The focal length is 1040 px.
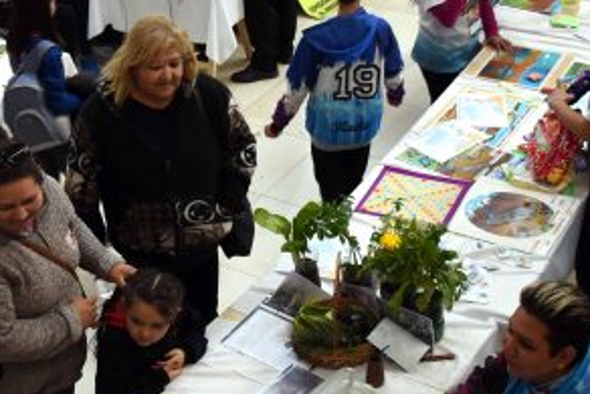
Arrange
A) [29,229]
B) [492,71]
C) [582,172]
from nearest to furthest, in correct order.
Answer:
[29,229], [582,172], [492,71]

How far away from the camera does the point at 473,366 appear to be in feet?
9.81

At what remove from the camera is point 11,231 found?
259cm

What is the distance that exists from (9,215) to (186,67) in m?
0.80

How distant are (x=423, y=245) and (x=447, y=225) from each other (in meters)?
0.67

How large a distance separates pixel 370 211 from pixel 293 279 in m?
0.55

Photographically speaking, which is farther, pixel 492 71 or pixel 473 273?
pixel 492 71

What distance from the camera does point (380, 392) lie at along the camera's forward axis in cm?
285

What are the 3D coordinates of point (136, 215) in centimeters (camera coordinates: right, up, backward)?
(-49, -6, -322)

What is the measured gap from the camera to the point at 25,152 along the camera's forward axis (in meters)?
2.56

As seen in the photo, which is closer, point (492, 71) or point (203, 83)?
point (203, 83)

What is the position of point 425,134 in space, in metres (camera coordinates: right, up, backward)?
(0.48, 0.24, -4.00)

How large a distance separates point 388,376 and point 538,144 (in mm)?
1250

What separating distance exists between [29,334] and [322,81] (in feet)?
5.42

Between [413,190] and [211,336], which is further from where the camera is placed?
[413,190]

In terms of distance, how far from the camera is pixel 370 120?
3965 millimetres

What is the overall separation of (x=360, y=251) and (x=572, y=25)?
197 cm

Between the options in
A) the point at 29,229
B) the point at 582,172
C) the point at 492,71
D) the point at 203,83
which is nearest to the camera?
the point at 29,229

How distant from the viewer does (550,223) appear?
11.5 ft

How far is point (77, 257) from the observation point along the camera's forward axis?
2.88 m

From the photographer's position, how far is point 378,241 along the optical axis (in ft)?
9.61

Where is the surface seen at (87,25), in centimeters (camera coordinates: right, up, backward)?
(-119, 99, -589)

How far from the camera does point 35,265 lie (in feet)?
8.76
